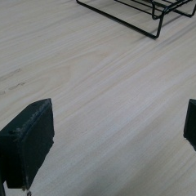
<question>distance camera the spot at column 100, row 153
Report lengths in cm. Just the number.</question>
<answer>15.6</answer>
<question>So how far away from us is the spot at column 38, row 122 in this picture in cm? Just the number.</question>
<answer>8.0</answer>
<question>Identify the one closer to the camera: the spot at column 143, row 119 or the spot at column 188, row 25.</question>
<answer>spot at column 143, row 119</answer>
<question>How far is it from the spot at column 100, row 153 over to the spot at column 143, row 119 in cm? Just the number.</question>
<answer>5.5</answer>
